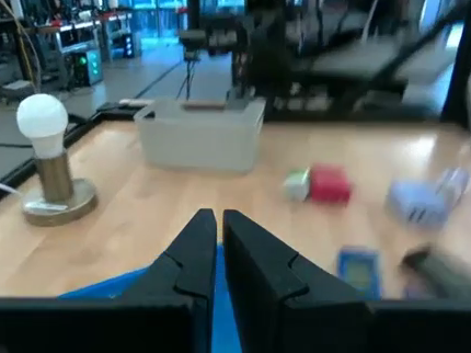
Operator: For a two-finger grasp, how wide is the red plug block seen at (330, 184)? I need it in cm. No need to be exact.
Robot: 5 centimeters
